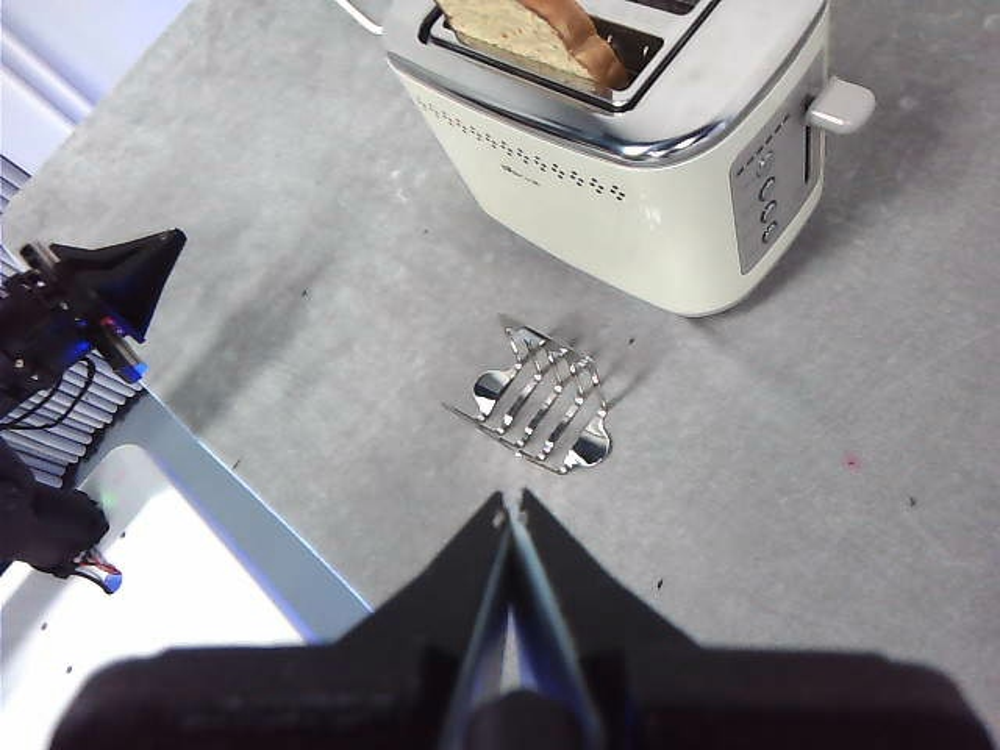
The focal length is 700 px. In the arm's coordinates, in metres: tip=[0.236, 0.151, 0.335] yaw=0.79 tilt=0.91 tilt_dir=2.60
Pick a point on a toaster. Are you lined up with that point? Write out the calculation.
Toaster: pixel (672, 183)
Spot straight below the gripper: (675, 693)
Gap right in the picture ~ 0.034 m
Gap up in the picture ~ 0.211 m
Picture right, in the arm's axes = (cos(yaw), sin(yaw)) = (cos(0.79), sin(0.79)) = (0.704, 0.710)
Picture up, in the arm's axes = (-sin(yaw), cos(yaw)) = (-0.710, 0.704)
Move = gap right * picture right + gap up * picture up = 0.034 * (0.704, 0.710) + 0.211 * (-0.710, 0.704) = (-0.126, 0.173) m
Goal = tip + move = (0.236, 0.151) + (-0.126, 0.173) = (0.110, 0.324) m
Length of the move = sqrt((-0.126)**2 + 0.173**2) = 0.214 m
Lined up (within 0.02 m)? 0.214 >= 0.02, so no
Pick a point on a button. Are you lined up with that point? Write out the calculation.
Button: pixel (766, 163)
Spot straight below the gripper: (675, 693)
Gap right in the picture ~ 0.082 m
Gap up in the picture ~ 0.239 m
Picture right, in the arm's axes = (cos(yaw), sin(yaw)) = (cos(0.79), sin(0.79)) = (0.704, 0.710)
Picture up, in the arm's axes = (-sin(yaw), cos(yaw)) = (-0.710, 0.704)
Move = gap right * picture right + gap up * picture up = 0.082 * (0.704, 0.710) + 0.239 * (-0.710, 0.704) = (-0.112, 0.226) m
Goal = tip + move = (0.236, 0.151) + (-0.112, 0.226) = (0.124, 0.377) m
Length of the move = sqrt((-0.112)**2 + 0.226**2) = 0.252 m
Lined up (within 0.02 m)? 0.252 >= 0.02, so no
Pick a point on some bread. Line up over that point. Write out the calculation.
Bread: pixel (550, 32)
Spot straight below the gripper: (675, 693)
Gap right in the picture ~ -0.014 m
Gap up in the picture ~ 0.278 m
Picture right, in the arm's axes = (cos(yaw), sin(yaw)) = (cos(0.79), sin(0.79)) = (0.704, 0.710)
Picture up, in the arm's axes = (-sin(yaw), cos(yaw)) = (-0.710, 0.704)
Move = gap right * picture right + gap up * picture up = -0.014 * (0.704, 0.710) + 0.278 * (-0.710, 0.704) = (-0.207, 0.186) m
Goal = tip + move = (0.236, 0.151) + (-0.207, 0.186) = (0.029, 0.337) m
Length of the move = sqrt((-0.207)**2 + 0.186**2) = 0.278 m
Lined up already (within 0.02 m)? 0.278 >= 0.02, so no
